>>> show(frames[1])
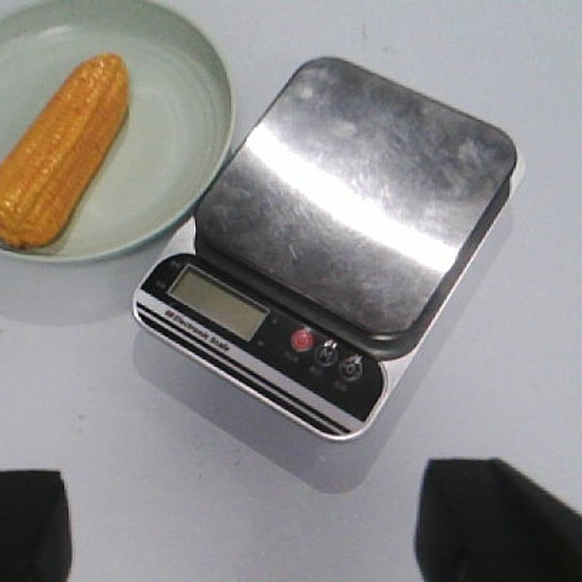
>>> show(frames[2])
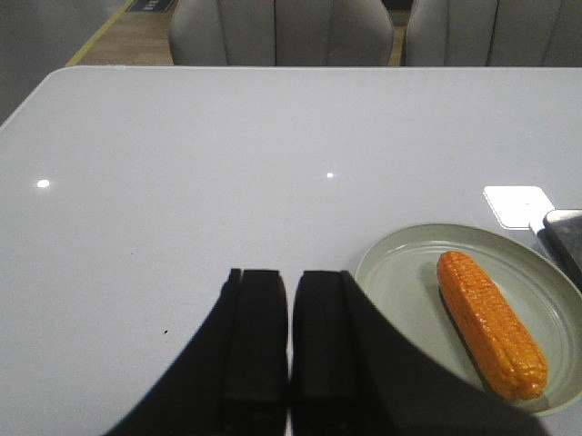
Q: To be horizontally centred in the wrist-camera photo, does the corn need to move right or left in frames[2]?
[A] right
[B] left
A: [B]
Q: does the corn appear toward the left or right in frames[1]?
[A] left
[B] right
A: [A]
